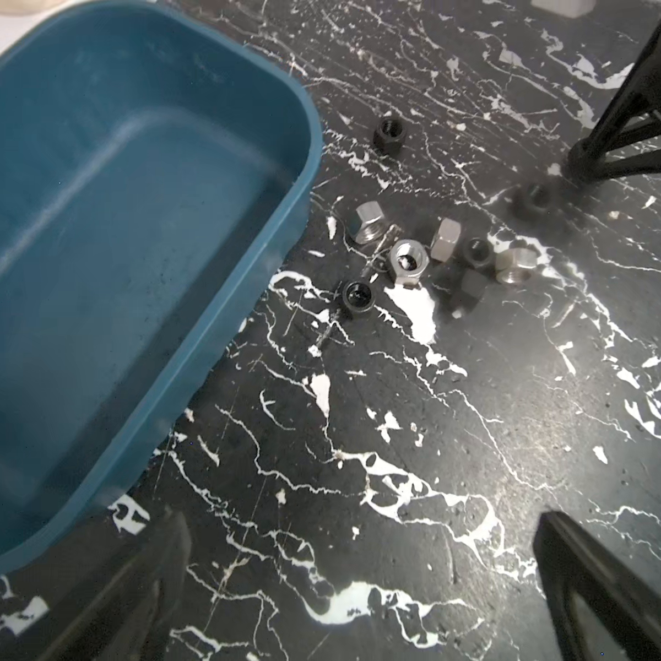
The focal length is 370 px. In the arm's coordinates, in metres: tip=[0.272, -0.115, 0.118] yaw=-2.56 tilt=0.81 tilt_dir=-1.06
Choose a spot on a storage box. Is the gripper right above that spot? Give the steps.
Storage box: pixel (17, 286)
Where the gripper would land: (351, 493)
Offset right in the image ~ -0.194 m
Offset up in the image ~ 0.105 m
Image right, in the arm's axes = (cos(yaw), sin(yaw)) = (cos(-2.56), sin(-2.56)) = (-0.836, -0.549)
Image up, in the arm's axes = (-sin(yaw), cos(yaw)) = (0.549, -0.836)
Move = offset right * image right + offset up * image up = -0.194 * (-0.836, -0.549) + 0.105 * (0.549, -0.836) = (0.220, 0.019) m
New position = tip + move = (0.272, -0.115) + (0.220, 0.019) = (0.492, -0.096) m
Distance to move = sqrt(0.220**2 + 0.019**2) = 0.221 m
Lined up (within 0.02 m)? 0.221 >= 0.02, so no
